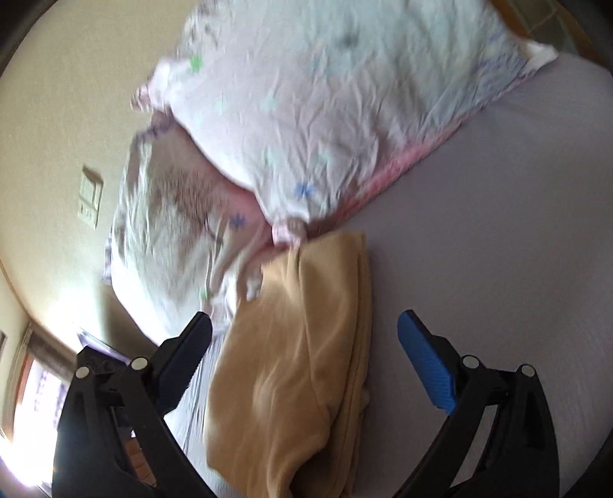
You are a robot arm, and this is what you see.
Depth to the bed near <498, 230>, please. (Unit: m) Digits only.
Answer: 0.121
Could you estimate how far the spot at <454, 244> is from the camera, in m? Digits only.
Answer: 0.149
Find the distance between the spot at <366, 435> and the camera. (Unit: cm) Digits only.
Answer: 11.7
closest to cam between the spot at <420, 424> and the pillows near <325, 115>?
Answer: spot at <420, 424>
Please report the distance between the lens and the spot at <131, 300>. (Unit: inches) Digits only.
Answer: 15.9
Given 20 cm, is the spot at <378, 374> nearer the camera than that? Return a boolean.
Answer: true
